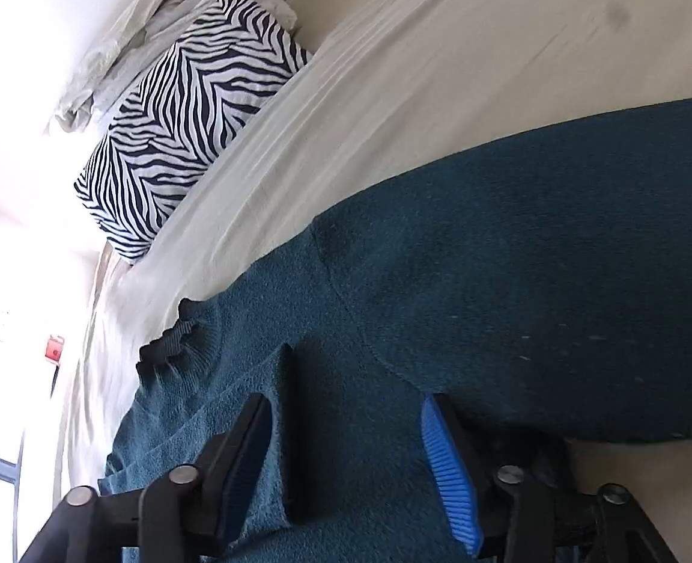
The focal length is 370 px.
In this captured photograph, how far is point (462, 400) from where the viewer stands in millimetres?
116

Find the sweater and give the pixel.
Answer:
[566, 293]

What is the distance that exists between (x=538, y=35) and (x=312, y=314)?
23.0 cm

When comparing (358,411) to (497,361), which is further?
(358,411)

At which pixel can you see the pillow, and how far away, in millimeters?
(188, 119), 572 millimeters

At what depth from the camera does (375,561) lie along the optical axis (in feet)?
0.359

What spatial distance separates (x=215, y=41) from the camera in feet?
1.728

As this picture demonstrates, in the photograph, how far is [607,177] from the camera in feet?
0.368

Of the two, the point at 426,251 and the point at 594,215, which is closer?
the point at 594,215

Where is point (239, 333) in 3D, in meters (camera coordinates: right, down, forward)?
(-0.077, 0.037, 0.256)

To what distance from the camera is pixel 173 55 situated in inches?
21.73

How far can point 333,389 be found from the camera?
168mm

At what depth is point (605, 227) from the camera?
10.5 cm

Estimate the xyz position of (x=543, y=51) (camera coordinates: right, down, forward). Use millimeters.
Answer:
(117, -141, 168)

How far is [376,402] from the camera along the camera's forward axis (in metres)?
0.147

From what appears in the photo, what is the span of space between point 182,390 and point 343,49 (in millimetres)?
411

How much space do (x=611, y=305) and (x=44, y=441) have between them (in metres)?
2.765

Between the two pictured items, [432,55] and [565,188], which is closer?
[565,188]

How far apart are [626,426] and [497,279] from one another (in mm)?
70
